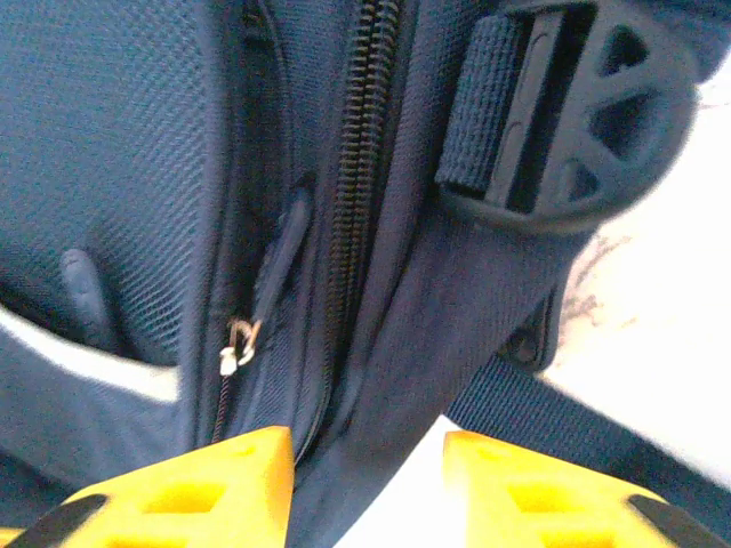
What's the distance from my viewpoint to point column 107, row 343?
4.5 inches
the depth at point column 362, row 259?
3.6 inches
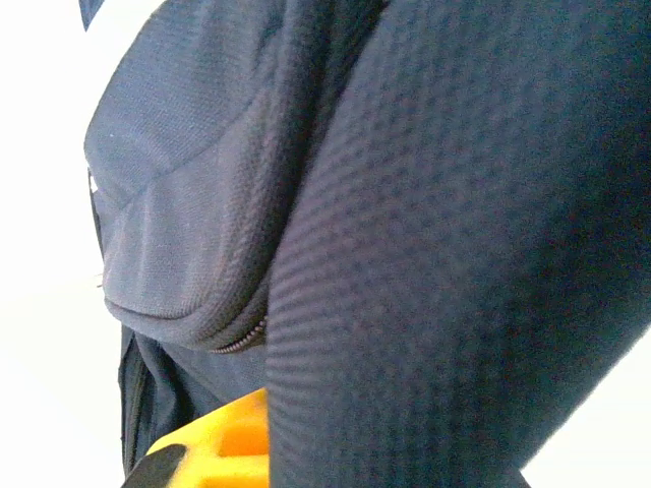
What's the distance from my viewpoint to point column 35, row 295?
30.4 inches
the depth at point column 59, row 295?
31.1 inches
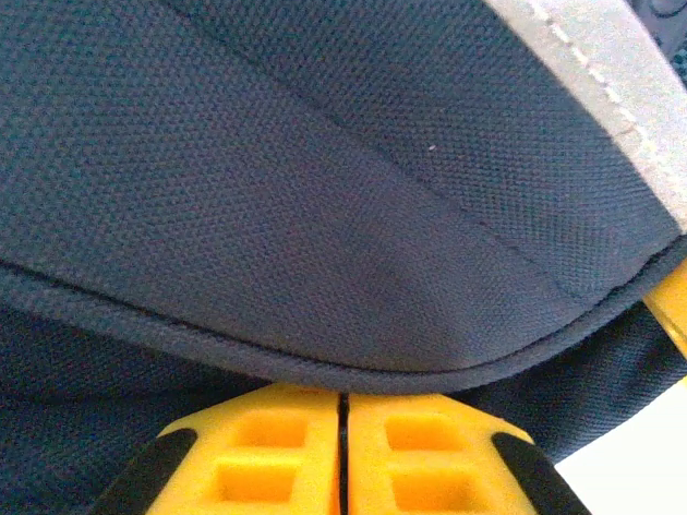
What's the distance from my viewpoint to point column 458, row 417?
2.7 inches
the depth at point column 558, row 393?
4.0 inches
